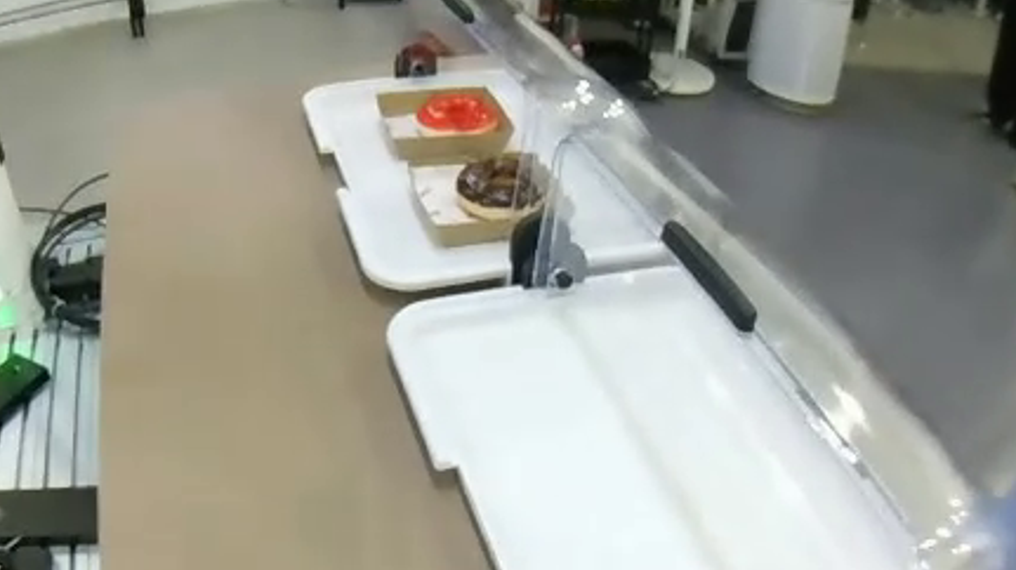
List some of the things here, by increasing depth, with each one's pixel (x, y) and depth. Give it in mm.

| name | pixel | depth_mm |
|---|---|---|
| white plastic tray | [392, 246] | 801 |
| brown cardboard box | [434, 196] | 864 |
| brown cardboard box | [397, 109] | 1014 |

